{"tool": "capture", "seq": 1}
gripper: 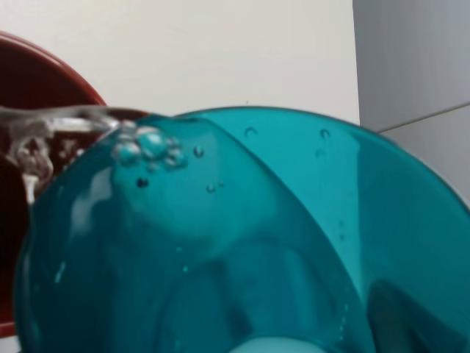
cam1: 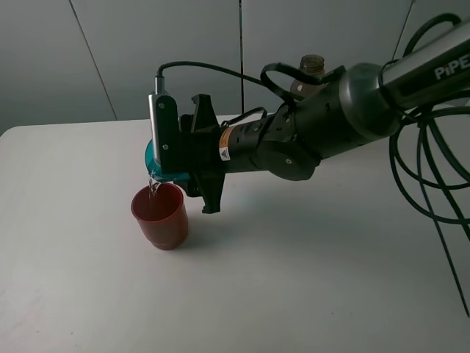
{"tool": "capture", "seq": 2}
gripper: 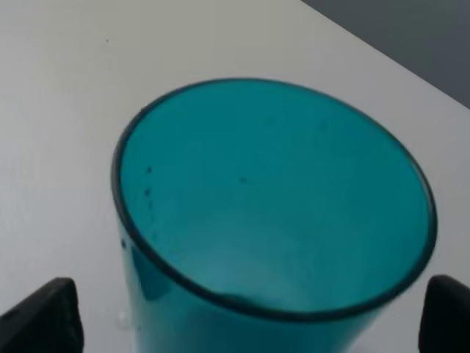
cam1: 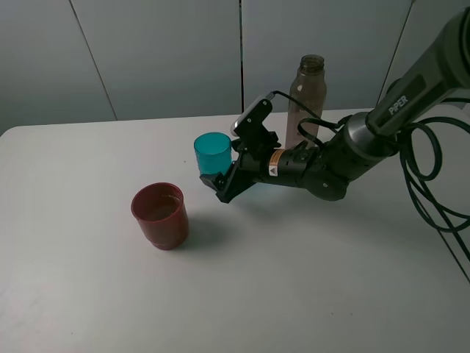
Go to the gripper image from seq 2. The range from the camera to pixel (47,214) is 7.8 inches.
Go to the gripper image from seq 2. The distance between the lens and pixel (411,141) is 9.9 inches.
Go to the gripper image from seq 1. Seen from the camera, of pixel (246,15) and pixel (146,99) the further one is pixel (246,15).
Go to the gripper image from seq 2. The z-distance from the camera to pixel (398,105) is 10.7 inches.
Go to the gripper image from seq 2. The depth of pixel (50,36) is 11.4 inches.
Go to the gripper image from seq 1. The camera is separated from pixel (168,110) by 10.4 inches.
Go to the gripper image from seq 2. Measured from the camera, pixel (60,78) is 10.3 inches away.
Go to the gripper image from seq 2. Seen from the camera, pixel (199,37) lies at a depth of 11.9 inches.
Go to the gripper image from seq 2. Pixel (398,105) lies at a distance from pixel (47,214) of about 8.1 inches.
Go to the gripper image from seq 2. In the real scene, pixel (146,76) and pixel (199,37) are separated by 2.2 inches, point to point.
